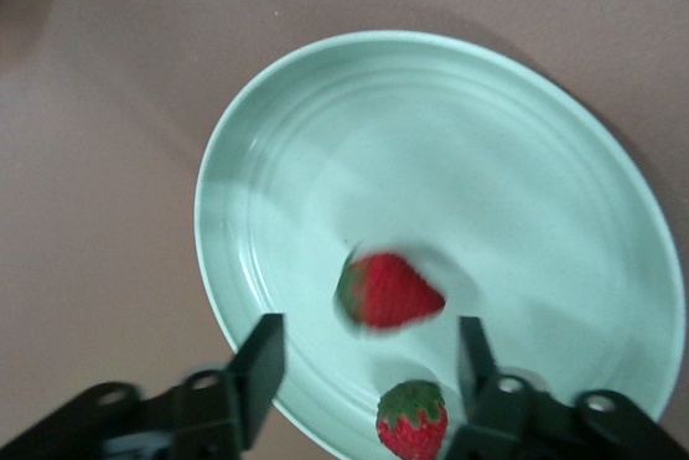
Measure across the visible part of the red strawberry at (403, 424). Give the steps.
Actual span ≈ 3.0 cm
Opposite edges: (377, 424), (446, 424)
Span in pixels = 446 - 377 = 69 px
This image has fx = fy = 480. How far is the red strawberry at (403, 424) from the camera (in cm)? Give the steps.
Depth = focal length * actual span / span in pixels = 480 * 3.0 / 69 = 20.9 cm
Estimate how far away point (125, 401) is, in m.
0.105
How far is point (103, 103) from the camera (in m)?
0.258
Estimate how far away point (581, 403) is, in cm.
10.6
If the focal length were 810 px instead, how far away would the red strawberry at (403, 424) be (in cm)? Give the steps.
Depth = focal length * actual span / span in pixels = 810 * 3.0 / 69 = 35.2 cm
